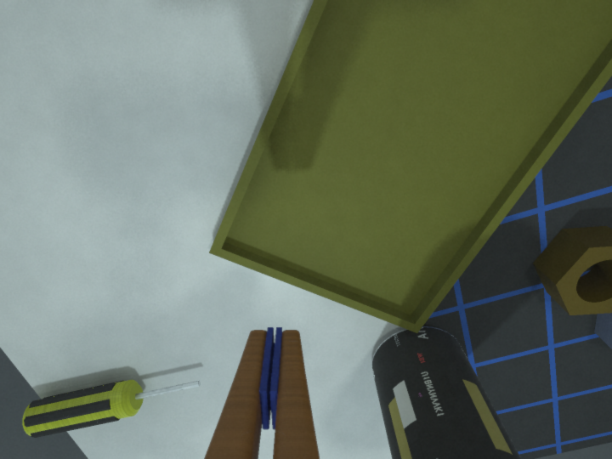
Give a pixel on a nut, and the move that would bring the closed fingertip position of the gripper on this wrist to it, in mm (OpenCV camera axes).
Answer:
(571, 263), offset (134, -20, 57)

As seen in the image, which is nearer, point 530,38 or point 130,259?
point 530,38

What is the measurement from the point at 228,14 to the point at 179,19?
0.063ft

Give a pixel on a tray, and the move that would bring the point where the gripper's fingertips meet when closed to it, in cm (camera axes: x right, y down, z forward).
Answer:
[409,142], offset (5.5, -7.5, 4.8)

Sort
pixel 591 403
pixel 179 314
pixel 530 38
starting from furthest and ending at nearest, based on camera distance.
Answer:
1. pixel 591 403
2. pixel 179 314
3. pixel 530 38

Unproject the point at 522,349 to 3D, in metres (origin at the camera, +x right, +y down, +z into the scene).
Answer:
(0.128, 0.071, 0.228)

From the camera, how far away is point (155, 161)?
0.578ft

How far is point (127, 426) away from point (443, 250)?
0.750 ft

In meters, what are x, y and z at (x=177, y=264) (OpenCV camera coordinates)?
(-0.067, 0.018, 0.200)

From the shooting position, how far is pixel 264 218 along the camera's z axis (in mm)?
185

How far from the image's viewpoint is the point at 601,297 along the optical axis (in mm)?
190

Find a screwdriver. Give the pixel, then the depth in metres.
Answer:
[89,407], 0.217 metres

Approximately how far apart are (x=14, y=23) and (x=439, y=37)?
168mm

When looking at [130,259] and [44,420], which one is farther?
[44,420]

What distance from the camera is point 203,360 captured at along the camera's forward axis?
22.9 centimetres

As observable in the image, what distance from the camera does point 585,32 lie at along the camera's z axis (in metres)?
0.153

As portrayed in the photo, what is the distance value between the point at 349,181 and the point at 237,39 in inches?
2.99

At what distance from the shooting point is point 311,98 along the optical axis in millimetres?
162

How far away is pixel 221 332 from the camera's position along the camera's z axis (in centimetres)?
22.0

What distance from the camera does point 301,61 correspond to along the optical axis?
0.488 ft
